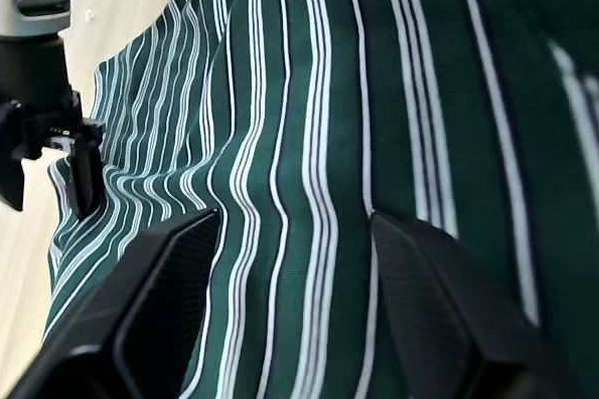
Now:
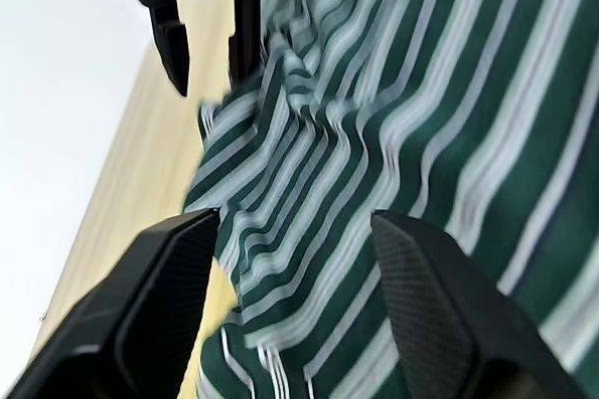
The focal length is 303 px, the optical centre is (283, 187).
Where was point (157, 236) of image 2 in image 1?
on the gripper
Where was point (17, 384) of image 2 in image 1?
on the gripper
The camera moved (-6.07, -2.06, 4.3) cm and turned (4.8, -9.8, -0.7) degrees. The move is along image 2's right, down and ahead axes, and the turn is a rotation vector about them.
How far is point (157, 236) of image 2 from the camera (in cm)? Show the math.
Match in image 1: it moves with the camera, so can't triangulate
Estimated depth ~ 7.2 cm
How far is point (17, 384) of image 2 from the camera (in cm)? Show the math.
Match in image 1: it moves with the camera, so can't triangulate
Estimated depth ~ 4.6 cm
